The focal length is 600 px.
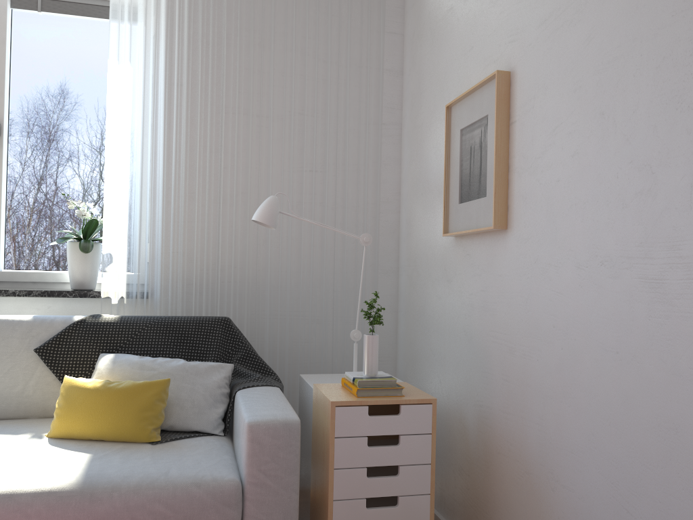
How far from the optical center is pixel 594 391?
1.53 metres

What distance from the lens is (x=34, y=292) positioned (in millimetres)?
2632

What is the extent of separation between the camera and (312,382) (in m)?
2.40

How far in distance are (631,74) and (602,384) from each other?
29.7 inches

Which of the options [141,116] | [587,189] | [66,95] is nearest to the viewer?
[587,189]

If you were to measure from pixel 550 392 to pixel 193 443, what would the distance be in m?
1.15

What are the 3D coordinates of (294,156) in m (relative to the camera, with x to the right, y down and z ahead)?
(-0.25, -0.54, 2.87)

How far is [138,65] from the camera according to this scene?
2.69m

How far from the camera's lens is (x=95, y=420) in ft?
6.44

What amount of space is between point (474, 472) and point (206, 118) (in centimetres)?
190

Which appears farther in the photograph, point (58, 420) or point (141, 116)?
point (141, 116)

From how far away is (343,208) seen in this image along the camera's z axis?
114 inches

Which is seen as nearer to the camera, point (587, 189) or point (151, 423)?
point (587, 189)

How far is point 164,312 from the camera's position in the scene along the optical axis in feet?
8.91

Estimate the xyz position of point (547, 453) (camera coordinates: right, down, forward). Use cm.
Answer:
(58, 53, 172)

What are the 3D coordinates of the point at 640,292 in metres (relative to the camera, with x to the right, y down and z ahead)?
(0.67, 0.05, 1.37)

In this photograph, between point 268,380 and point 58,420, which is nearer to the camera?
point 58,420

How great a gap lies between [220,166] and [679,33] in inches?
77.9

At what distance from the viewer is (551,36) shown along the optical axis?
5.77ft

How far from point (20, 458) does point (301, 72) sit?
78.4 inches

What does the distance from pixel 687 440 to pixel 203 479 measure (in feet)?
4.11

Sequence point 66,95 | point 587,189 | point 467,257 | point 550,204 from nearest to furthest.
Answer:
1. point 587,189
2. point 550,204
3. point 467,257
4. point 66,95

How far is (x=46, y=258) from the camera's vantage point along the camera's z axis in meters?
2.91
